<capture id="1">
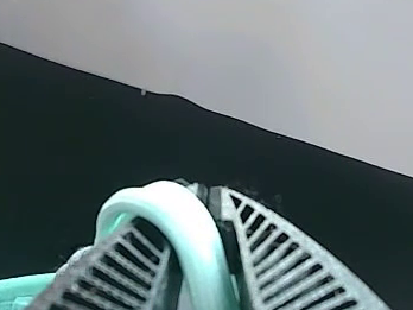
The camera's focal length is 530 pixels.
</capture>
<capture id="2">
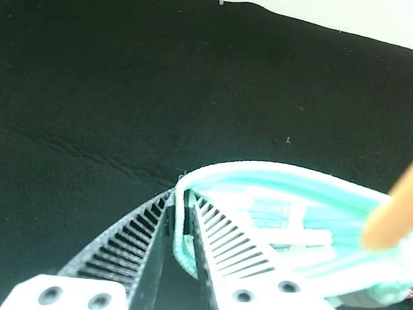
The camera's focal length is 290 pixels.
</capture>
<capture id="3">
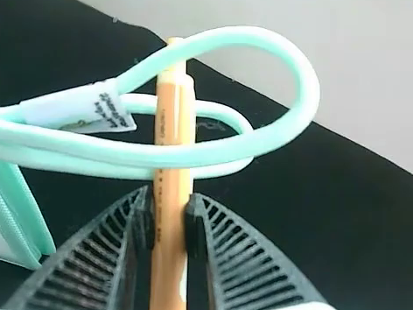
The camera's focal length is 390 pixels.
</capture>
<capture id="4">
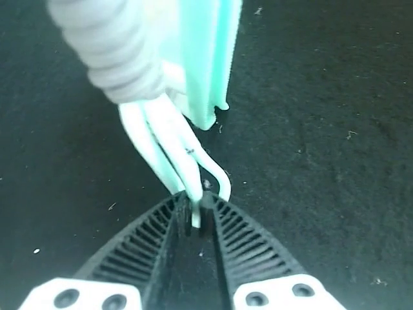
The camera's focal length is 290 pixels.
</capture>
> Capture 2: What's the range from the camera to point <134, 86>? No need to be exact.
33cm
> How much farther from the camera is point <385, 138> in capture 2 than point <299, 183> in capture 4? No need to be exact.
10cm
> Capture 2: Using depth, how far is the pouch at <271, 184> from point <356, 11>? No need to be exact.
31cm
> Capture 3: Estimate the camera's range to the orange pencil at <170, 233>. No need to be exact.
13cm
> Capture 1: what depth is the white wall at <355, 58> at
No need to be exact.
49cm
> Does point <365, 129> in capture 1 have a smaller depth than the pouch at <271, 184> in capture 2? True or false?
False
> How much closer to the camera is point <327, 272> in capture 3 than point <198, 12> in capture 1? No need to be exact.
19cm
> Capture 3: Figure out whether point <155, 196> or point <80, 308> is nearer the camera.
Point <80, 308>
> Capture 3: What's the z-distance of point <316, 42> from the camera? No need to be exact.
40cm
